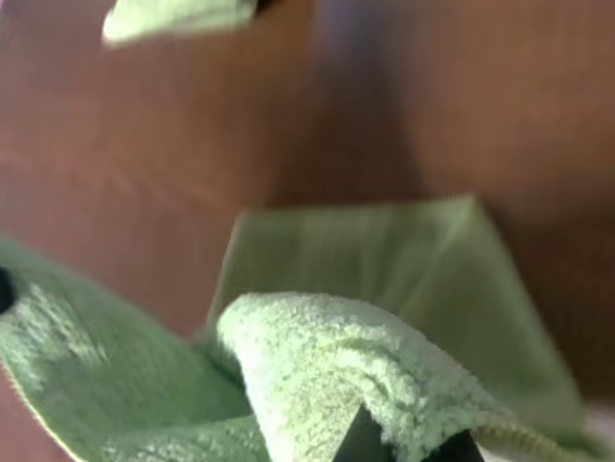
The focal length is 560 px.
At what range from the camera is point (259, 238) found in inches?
14.29

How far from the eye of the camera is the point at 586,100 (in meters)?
0.227

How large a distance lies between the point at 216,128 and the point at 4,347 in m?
0.244

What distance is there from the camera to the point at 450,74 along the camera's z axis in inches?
11.05

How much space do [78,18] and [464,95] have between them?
531 millimetres

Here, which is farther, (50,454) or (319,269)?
(50,454)

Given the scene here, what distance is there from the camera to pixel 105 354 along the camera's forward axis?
202 mm

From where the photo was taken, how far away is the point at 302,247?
1.095 ft

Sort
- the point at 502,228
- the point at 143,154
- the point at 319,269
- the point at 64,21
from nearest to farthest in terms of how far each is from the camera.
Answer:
the point at 502,228 < the point at 319,269 < the point at 143,154 < the point at 64,21

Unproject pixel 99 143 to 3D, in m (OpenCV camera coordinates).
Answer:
(-0.190, -0.081, 0.552)

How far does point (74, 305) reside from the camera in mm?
212

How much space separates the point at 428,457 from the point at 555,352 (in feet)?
0.575

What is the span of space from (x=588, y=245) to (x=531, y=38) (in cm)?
10.4

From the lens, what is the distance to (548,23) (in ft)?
0.805

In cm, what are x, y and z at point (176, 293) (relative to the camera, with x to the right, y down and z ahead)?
(-9.0, 4.4, 41.5)

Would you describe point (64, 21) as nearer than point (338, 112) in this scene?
No

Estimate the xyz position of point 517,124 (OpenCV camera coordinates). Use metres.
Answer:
(0.098, -0.050, 0.249)

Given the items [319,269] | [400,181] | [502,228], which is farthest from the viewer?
[319,269]

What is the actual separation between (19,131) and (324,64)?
0.490 meters

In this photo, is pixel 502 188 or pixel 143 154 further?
pixel 143 154

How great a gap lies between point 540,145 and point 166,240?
11.45 inches

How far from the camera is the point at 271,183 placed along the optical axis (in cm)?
36.6

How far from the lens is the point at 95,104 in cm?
57.6
